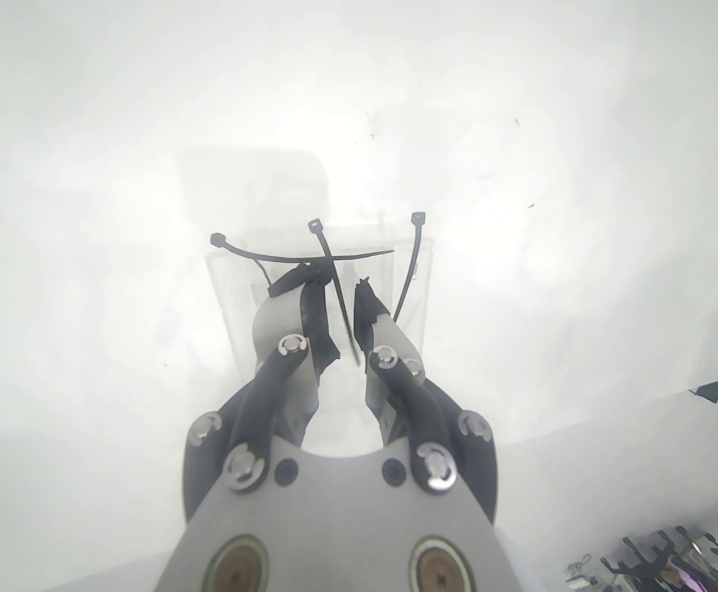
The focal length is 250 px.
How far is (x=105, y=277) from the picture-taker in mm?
137

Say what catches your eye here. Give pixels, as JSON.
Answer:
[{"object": "clear box", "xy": [225, 290]}]

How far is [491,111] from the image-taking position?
130 mm

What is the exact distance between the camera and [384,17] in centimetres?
11.0

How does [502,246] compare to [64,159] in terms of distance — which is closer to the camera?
[64,159]

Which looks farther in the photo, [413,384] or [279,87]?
[279,87]

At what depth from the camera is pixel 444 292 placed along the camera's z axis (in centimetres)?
16.9

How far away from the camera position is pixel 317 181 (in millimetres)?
132

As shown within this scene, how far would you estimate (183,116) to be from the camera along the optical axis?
11.4cm

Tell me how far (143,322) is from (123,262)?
1.46 inches

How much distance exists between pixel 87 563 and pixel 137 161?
0.349m

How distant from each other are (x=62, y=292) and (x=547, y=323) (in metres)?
0.317

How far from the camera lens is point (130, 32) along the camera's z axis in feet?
0.333

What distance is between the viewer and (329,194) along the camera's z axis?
0.135m

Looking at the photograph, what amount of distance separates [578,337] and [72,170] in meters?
0.341

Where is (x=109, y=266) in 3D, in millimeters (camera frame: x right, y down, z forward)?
(-128, -15, 135)

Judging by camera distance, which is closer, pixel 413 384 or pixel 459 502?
pixel 459 502

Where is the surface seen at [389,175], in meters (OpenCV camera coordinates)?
(0.024, -0.065, 0.135)
